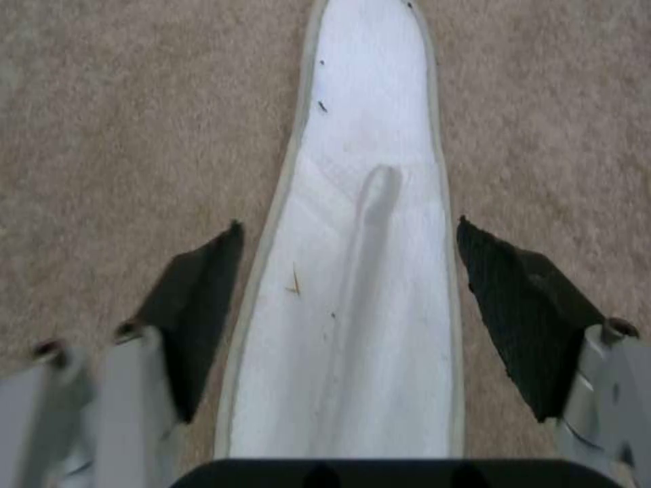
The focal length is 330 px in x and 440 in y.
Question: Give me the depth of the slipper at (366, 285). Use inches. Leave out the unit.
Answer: 6.3

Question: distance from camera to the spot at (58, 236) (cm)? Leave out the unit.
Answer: 16.6

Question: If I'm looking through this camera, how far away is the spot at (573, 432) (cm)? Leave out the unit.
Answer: 8.3

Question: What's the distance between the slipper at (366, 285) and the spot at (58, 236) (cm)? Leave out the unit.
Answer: 15.8

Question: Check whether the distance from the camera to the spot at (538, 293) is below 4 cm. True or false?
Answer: False.

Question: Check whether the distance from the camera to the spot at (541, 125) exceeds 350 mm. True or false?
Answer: False.

